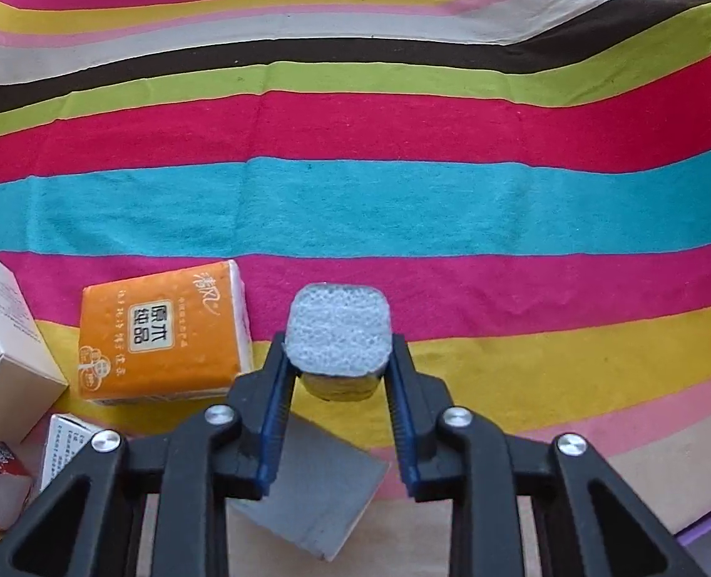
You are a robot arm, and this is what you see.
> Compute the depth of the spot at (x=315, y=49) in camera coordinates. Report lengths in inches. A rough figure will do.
10
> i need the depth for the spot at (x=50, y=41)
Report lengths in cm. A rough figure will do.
28
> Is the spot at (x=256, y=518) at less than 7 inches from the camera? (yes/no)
yes
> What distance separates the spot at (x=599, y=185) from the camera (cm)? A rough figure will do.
21
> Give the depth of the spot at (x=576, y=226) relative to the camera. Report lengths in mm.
194
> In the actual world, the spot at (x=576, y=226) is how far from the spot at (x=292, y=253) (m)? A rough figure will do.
0.16
